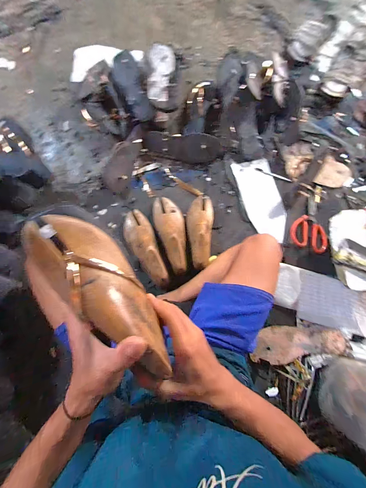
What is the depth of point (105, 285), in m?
0.214
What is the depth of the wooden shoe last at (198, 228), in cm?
64.0
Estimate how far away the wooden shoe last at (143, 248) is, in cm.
62.1
